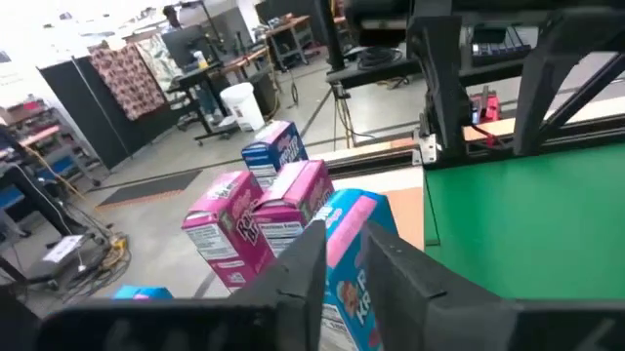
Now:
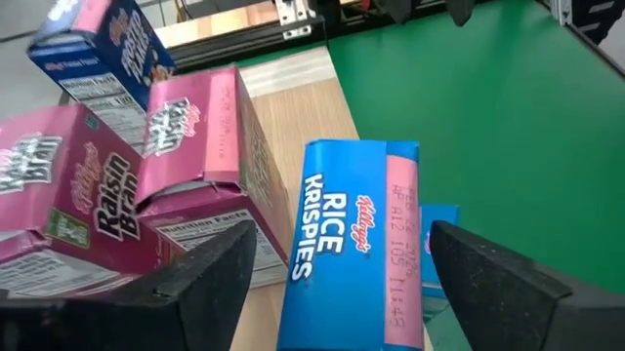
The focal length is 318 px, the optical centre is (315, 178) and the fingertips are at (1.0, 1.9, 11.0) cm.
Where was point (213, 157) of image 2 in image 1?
[290, 192]
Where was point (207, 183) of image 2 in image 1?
[283, 203]
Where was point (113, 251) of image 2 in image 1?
[240, 242]
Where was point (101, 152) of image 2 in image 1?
[251, 196]
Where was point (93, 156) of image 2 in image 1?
[247, 196]
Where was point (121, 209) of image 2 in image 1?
[251, 226]
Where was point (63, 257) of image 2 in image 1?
[220, 231]
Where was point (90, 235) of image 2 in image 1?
[233, 228]
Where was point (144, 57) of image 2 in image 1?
[293, 159]
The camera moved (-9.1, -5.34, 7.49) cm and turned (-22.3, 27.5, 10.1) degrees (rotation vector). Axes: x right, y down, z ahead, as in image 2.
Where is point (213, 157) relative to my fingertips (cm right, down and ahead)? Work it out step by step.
Match in image 1: (290, 192)
Lens distortion: small
Corrected for the turn = (290, 192) rotated by (22.3, -27.5, -10.1) degrees = (98, 74)
Shift in x = 98 - 213 = -115 px
Pixels from centre = 98 - 315 = -217 px
Depth = (focal length * move right - pixels from centre * move ahead) / shift = (318 * (-9.1) - (-217) * 7.49) / (-115) = (-2893.8 - (-1625.33)) / (-115) = -1268.47 / (-115) = 11.0 cm
Right of the camera = (x - centre x) * depth / focal length = (213 - 315) * 11.0 / 318 = -3.5 cm
Down from the camera = (y - centre y) * depth / focal length = (157 - 178) * 11.0 / 318 = -0.7 cm
Offset = (right, down, depth) - fingertips = (-3.5, -0.7, 11.0) - (1.0, 1.9, 11.0) = (-4.5, -2.6, 0.0) cm
Between the fingers? no
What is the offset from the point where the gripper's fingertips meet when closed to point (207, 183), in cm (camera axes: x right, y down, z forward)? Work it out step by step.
Match in image 1: (283, 203)
Lens distortion: small
Corrected for the turn = (283, 203) rotated by (22.3, -27.5, -10.1) degrees = (93, 89)
Shift in x = 93 - 207 = -114 px
Pixels from centre = 93 - 315 = -222 px
Depth = (focal length * move right - pixels from centre * move ahead) / shift = (318 * (-9.1) - (-222) * 7.49) / (-114) = (-2893.8 - (-1662.78)) / (-114) = -1231.02 / (-114) = 10.8 cm
Right of the camera = (x - centre x) * depth / focal length = (207 - 315) * 10.8 / 318 = -3.7 cm
Down from the camera = (y - centre y) * depth / focal length = (183 - 178) * 10.8 / 318 = 0.2 cm
Offset = (right, down, depth) - fingertips = (-3.7, 0.2, 10.8) - (1.0, 1.9, 11.0) = (-4.7, -1.7, -0.2) cm
Between the fingers? maybe
